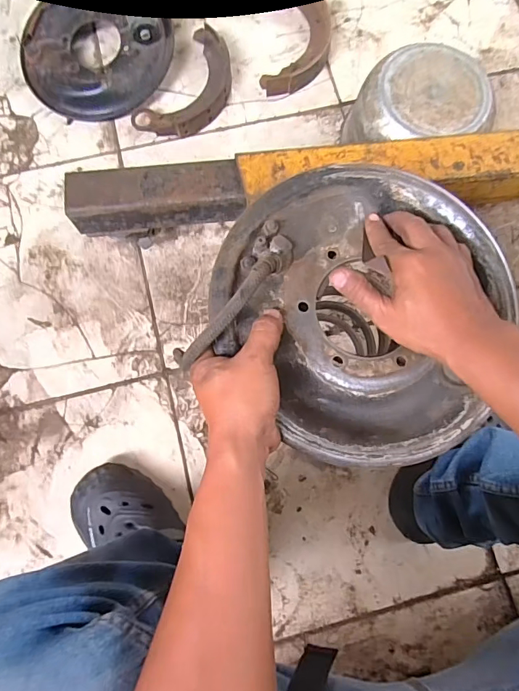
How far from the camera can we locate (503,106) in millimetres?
790

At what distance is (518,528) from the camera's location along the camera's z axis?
458 millimetres

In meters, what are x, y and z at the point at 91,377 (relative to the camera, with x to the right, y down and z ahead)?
(-0.261, 0.049, 0.686)

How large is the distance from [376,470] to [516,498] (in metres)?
0.225

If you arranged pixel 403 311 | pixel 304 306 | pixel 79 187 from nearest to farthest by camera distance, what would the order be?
pixel 403 311 → pixel 304 306 → pixel 79 187

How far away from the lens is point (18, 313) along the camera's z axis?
0.703 meters

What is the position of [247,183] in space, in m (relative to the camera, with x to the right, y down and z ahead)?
(-0.016, -0.210, 0.572)

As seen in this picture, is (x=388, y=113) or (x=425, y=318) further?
(x=388, y=113)

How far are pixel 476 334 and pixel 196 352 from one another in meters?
0.211

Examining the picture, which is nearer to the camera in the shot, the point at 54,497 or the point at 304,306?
the point at 304,306

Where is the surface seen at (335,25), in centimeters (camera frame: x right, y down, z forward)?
(13.8, -58.6, 80.7)

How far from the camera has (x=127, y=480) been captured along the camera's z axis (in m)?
0.600

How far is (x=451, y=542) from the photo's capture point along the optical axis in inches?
21.58

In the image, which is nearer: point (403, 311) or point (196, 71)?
point (403, 311)

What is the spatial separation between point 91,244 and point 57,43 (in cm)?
35.7

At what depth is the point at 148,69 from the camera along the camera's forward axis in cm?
75.2

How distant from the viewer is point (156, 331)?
0.699 m

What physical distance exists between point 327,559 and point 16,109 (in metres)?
0.897

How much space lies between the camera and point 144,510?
0.586 metres

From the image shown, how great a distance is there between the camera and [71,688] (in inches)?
9.27

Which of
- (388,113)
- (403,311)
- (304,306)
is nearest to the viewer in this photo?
(403,311)

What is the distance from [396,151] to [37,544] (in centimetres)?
73.8

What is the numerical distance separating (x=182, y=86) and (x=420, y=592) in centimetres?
90.1
